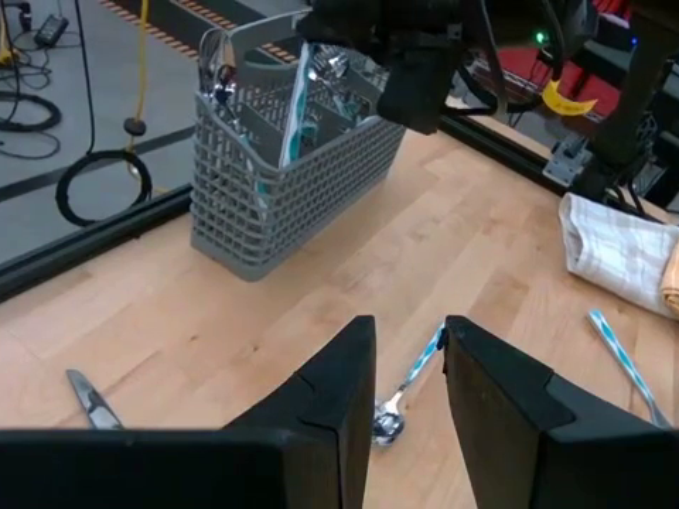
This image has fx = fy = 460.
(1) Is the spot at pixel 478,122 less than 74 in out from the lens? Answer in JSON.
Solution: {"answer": true}
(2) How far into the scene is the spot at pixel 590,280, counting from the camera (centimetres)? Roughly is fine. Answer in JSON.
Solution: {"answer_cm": 58}
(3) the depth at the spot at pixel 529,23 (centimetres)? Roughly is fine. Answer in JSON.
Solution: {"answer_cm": 29}
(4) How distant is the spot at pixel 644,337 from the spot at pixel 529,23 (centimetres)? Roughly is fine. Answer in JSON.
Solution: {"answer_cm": 43}
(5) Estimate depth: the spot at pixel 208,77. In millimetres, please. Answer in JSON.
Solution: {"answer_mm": 380}
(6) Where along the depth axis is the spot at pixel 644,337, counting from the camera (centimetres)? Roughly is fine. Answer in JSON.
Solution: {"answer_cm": 54}
